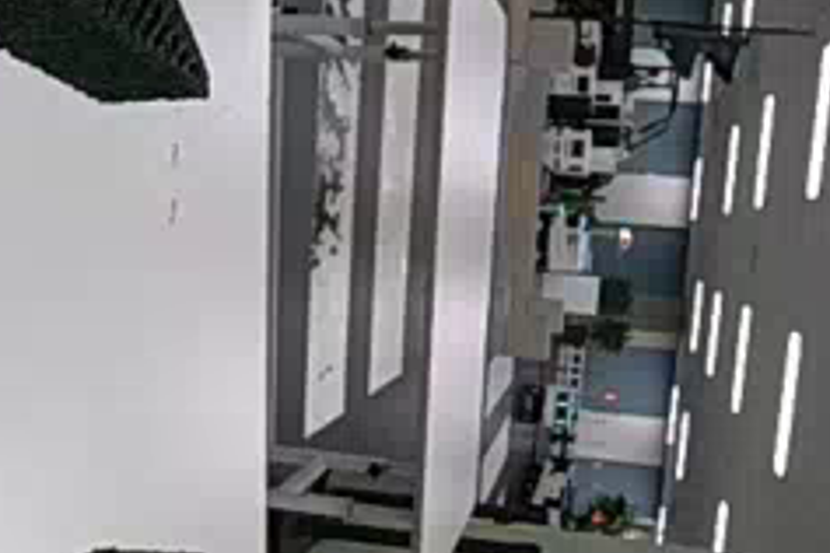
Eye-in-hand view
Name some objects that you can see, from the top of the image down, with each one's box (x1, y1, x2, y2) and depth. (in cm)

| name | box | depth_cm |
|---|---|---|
| green plant | [588, 318, 630, 354] | 1251.3 |
| ceiling light | [774, 332, 802, 480] | 659.9 |

